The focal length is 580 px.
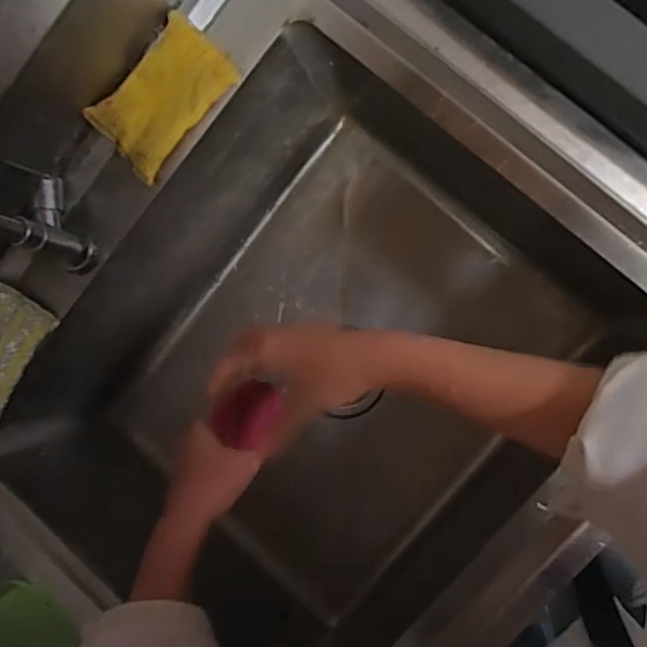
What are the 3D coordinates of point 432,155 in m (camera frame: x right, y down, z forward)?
(0.125, -0.190, 0.658)

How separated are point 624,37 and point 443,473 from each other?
1.649 ft

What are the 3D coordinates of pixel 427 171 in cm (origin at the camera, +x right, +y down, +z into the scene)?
(12.2, -17.5, 67.3)

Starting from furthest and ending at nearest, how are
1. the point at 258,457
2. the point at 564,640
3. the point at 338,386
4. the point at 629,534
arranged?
the point at 564,640 > the point at 258,457 > the point at 338,386 > the point at 629,534

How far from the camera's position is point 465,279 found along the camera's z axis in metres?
0.681

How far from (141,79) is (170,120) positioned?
0.134 ft

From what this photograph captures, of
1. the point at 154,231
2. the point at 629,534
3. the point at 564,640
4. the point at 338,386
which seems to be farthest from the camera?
the point at 154,231

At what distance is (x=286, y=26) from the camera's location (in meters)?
0.501

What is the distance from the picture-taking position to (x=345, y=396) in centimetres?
36.1

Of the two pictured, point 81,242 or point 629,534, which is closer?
point 629,534

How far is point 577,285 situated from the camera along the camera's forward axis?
2.090 ft

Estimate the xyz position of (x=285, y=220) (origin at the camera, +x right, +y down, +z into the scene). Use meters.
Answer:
(-0.046, -0.127, 0.729)

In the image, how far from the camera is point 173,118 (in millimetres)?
522

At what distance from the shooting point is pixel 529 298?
2.175 ft

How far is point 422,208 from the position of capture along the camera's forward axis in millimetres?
684

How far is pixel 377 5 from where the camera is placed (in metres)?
0.482

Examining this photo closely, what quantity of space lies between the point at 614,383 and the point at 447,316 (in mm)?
416

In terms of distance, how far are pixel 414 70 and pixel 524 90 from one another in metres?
0.088

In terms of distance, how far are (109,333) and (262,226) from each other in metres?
0.220

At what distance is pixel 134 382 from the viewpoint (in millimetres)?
744

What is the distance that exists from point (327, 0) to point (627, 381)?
38.9cm
